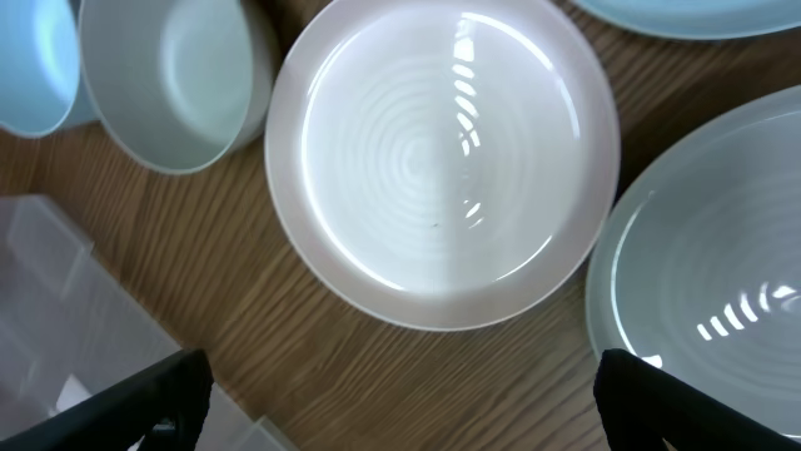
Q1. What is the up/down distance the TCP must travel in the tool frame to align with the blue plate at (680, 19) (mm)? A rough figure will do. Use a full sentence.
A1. Aligning the fingers with the blue plate at (680, 19), as seen in the wrist camera, takes a vertical move of 79 mm up.

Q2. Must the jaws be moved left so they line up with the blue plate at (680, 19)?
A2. No

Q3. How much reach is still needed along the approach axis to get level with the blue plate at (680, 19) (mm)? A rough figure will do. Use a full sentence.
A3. The remaining forward travel before the fingers are even with the blue plate at (680, 19) is 122 mm.

